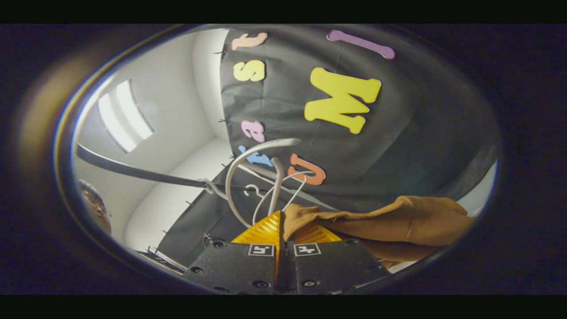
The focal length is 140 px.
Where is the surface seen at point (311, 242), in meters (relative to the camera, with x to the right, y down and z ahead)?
(0.020, 0.061, 0.084)

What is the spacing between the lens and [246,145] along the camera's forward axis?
102.7 centimetres

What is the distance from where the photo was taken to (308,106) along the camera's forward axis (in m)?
0.543

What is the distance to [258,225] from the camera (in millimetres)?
112

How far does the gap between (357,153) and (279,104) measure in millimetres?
502

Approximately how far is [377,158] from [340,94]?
1.369 feet

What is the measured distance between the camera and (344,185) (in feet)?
2.729

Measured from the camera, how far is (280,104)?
2.004ft

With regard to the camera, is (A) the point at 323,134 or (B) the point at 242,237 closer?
(B) the point at 242,237

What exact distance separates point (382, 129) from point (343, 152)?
28.3 cm

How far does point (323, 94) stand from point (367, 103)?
0.619 feet

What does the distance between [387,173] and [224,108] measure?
1.218 meters

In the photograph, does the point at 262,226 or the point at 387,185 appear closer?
the point at 262,226

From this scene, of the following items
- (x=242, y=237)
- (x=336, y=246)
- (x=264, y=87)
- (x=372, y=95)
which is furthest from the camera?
(x=264, y=87)

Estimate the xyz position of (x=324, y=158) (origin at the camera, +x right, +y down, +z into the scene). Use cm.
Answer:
(24.4, -7.7, 77.3)

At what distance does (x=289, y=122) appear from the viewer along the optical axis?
691mm

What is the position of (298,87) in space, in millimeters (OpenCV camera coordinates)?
(65, -410, 469)

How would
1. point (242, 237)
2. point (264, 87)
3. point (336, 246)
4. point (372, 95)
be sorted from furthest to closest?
1. point (264, 87)
2. point (372, 95)
3. point (242, 237)
4. point (336, 246)

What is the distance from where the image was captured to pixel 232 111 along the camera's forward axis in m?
0.828

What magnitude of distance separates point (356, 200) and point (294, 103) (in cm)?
81.5

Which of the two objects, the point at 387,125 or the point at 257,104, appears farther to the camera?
the point at 257,104

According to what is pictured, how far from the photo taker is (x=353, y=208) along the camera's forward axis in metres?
0.870

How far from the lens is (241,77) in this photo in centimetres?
53.6
